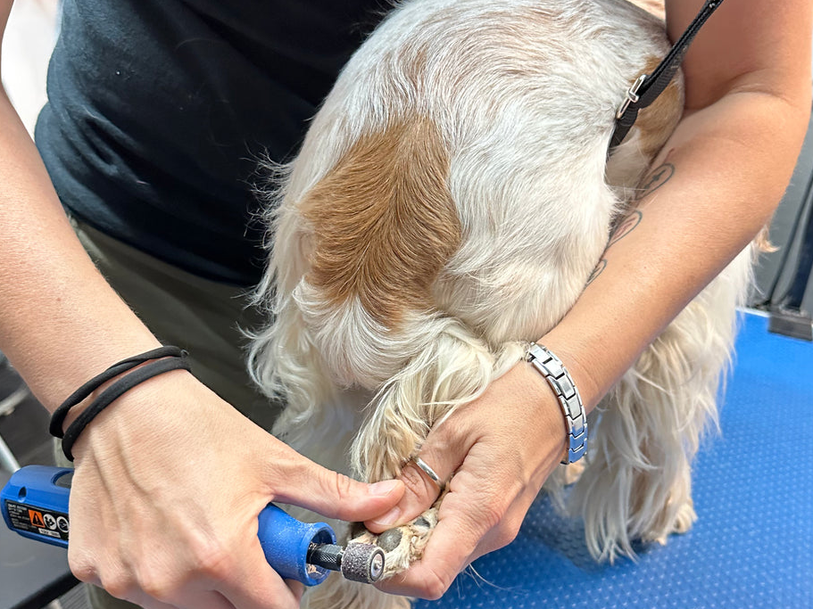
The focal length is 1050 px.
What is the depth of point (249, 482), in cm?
46.3
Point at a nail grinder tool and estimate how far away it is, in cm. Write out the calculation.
Position in the image: (275, 530)
Opposite edges: (0, 494), (383, 563)
Span in pixels = sqrt((383 - 0)**2 + (563 - 494)**2) = 389 px
Actual span ~ 17.9 cm
Depth = focal length * actual span / span in pixels = 1050 * 17.9 / 389 = 48.3 cm
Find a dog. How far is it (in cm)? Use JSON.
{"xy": [477, 260], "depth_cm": 55.5}
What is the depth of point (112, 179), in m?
0.686
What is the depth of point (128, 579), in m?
0.459
